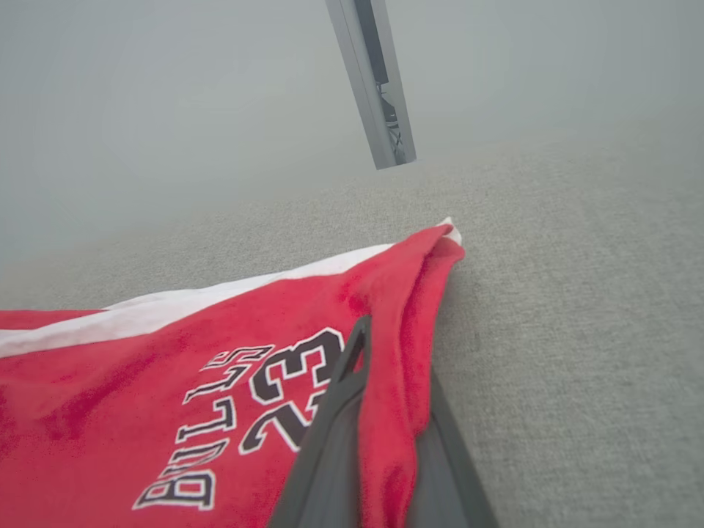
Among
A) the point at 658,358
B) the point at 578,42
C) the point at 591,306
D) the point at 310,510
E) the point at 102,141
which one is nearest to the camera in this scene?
the point at 310,510

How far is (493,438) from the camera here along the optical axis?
0.11m

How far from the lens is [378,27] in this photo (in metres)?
0.52

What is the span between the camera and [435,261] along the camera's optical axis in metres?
0.13

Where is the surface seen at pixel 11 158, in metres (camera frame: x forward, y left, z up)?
(0.690, 0.618, 0.191)

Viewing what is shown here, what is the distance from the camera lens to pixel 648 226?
169 mm

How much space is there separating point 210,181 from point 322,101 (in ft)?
0.82

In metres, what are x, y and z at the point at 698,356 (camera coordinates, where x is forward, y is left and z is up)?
(0.109, -0.117, -0.031)

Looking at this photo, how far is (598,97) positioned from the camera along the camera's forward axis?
0.52 metres

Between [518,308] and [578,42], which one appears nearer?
[518,308]

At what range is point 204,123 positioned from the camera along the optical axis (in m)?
0.62

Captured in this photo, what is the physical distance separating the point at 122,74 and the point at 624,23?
0.72 m

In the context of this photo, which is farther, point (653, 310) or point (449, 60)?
point (449, 60)

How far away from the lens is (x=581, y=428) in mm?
104

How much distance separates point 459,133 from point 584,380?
53.7 cm

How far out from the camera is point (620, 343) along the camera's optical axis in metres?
0.12

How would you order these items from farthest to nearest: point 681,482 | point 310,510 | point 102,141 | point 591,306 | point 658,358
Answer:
1. point 102,141
2. point 591,306
3. point 658,358
4. point 681,482
5. point 310,510

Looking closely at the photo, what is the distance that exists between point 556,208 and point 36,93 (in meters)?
0.79

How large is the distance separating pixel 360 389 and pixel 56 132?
0.81 meters

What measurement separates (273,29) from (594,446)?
604mm

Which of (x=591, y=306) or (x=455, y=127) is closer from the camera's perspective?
(x=591, y=306)

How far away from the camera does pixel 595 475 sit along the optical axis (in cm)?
9.3

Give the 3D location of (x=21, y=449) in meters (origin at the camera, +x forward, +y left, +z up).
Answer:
(0.133, 0.124, -0.069)
